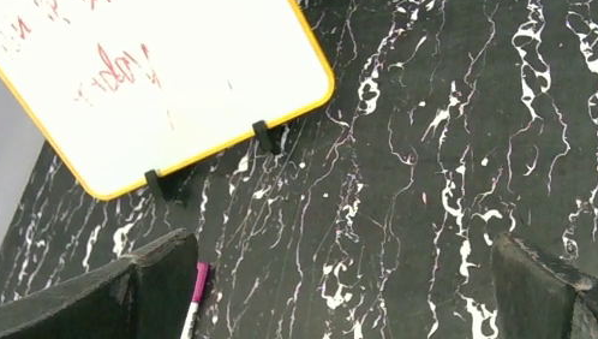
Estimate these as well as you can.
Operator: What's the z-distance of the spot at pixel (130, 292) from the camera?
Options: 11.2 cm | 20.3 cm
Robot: 11.2 cm
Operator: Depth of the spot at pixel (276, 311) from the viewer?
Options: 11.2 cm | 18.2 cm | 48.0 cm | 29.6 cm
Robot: 48.0 cm
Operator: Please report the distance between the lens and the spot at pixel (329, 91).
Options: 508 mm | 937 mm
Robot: 508 mm
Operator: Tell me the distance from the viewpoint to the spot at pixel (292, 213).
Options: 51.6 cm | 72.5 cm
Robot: 51.6 cm
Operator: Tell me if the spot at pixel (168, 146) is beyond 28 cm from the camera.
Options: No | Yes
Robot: Yes
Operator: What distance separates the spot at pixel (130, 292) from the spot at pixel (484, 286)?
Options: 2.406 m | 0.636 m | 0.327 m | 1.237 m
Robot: 0.327 m
